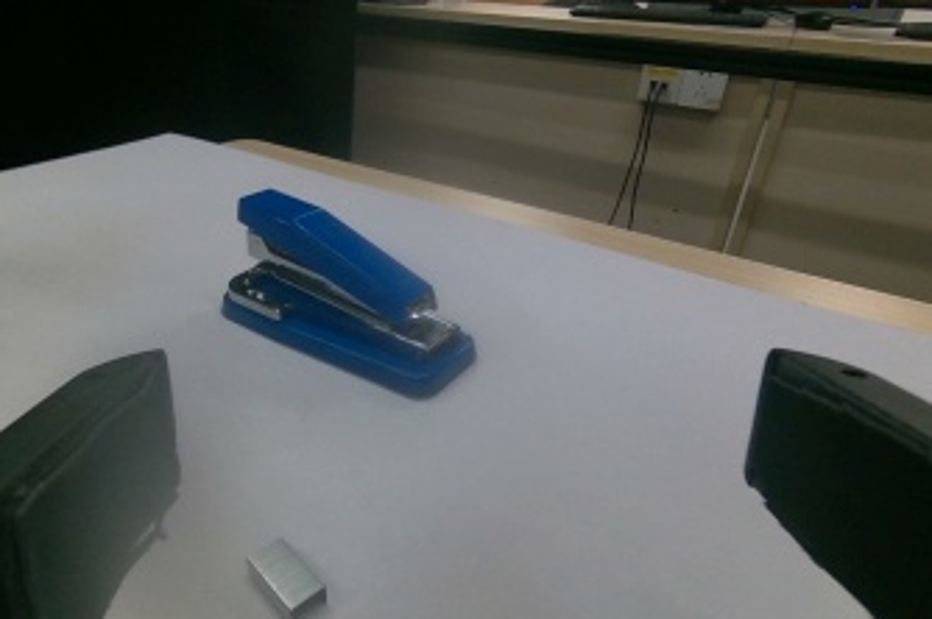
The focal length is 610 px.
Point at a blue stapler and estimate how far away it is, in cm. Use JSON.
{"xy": [327, 296], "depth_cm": 29.3}
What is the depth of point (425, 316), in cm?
28.0
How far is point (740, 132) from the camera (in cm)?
127.4
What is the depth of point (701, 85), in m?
1.264
